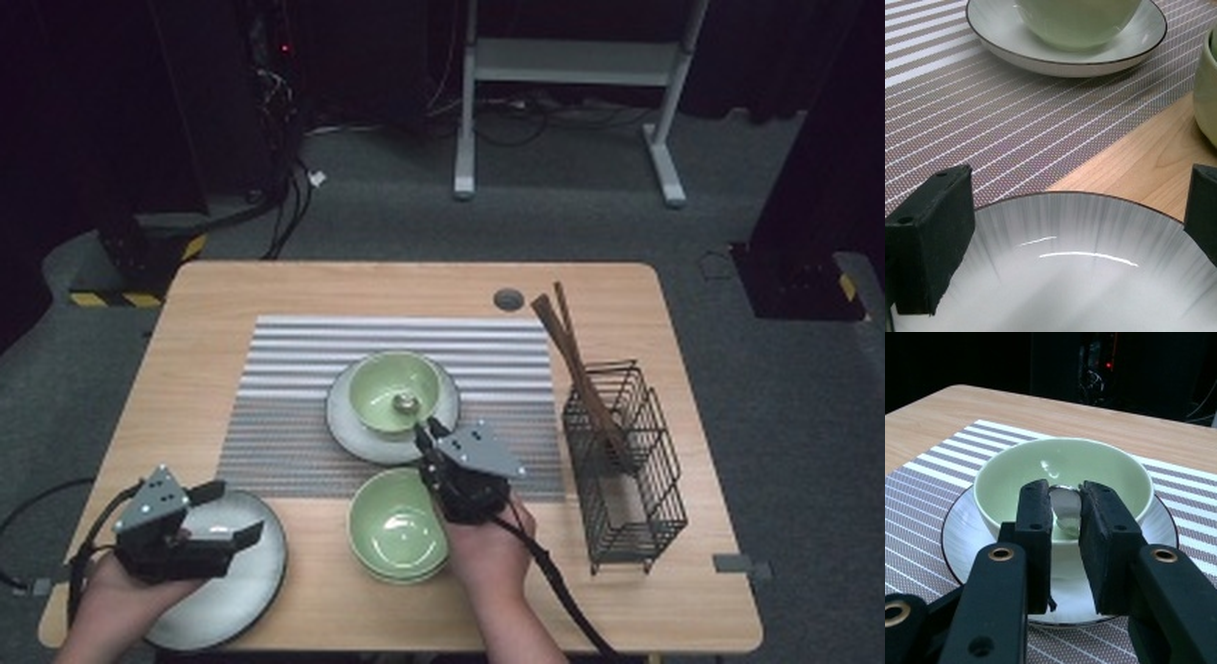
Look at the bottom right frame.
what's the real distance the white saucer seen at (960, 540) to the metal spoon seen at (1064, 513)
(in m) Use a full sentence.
The white saucer seen at (960, 540) and the metal spoon seen at (1064, 513) are 0.15 meters apart.
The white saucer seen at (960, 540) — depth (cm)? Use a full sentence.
The depth of the white saucer seen at (960, 540) is 24 centimeters.
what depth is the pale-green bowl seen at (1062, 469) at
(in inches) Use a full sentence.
Measured from the camera, the pale-green bowl seen at (1062, 469) is 10 inches away.
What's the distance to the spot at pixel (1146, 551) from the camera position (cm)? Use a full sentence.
Relative to the camera, the spot at pixel (1146, 551) sits at a depth of 7 centimeters.
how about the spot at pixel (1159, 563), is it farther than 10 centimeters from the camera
No.
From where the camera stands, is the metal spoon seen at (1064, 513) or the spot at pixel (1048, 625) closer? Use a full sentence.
In this photo, of the metal spoon seen at (1064, 513) and the spot at pixel (1048, 625), the one closer to the camera is the metal spoon seen at (1064, 513).
